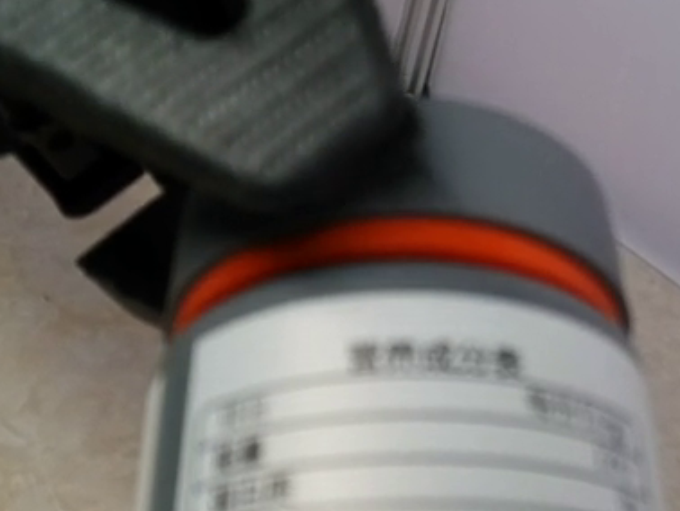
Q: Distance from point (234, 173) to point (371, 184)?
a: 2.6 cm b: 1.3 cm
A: b
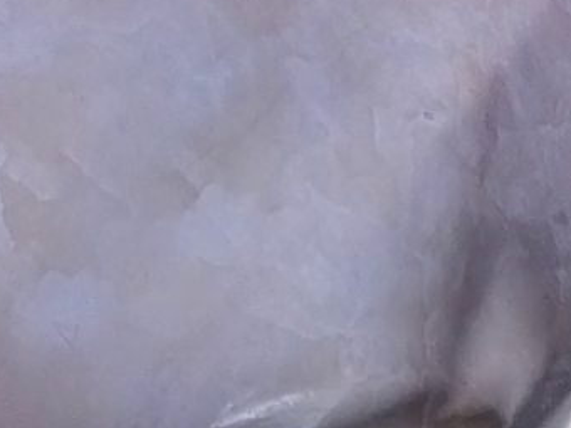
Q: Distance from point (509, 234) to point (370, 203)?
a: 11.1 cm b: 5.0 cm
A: b
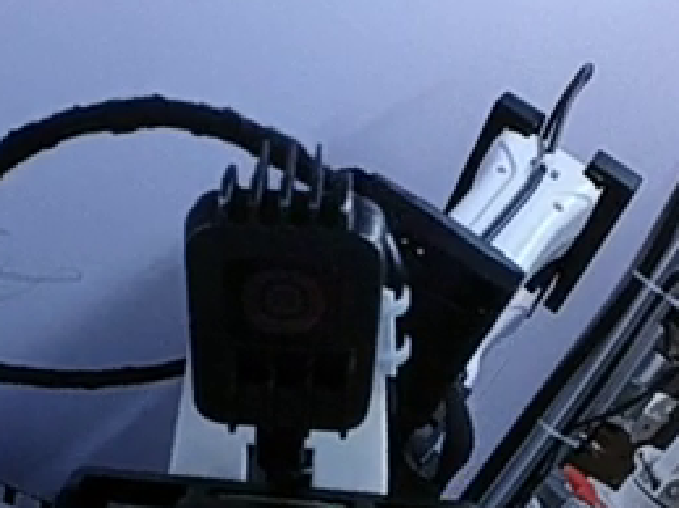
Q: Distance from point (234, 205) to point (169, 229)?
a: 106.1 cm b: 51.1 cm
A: b
